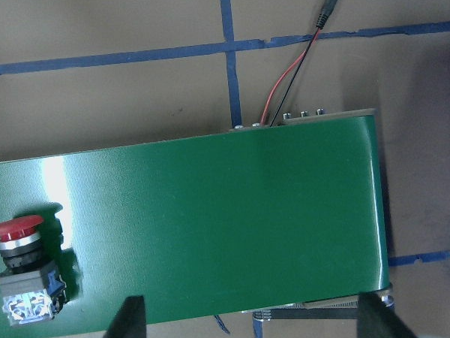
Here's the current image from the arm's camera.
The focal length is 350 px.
Input: How far left or right should I steer the arm to line up with the red-capped button seen at (17,228)? Use a full sentence.
Output: The lateral shift required before the jaws line up with the red-capped button seen at (17,228) is 0.170 metres left.
Input: Would a 0.2 metres advance of the TCP along its approach vector fall short of the red-capped button seen at (17,228)? Return a boolean.
Output: False
Input: In the picture from the camera on the wrist, what's the up/down difference between the red-capped button seen at (17,228) and the gripper's direction line? Use a full sentence.
Output: In the gripper's frame, the red-capped button seen at (17,228) sits relative to its pointing line, up or down, at 0.006 metres up.
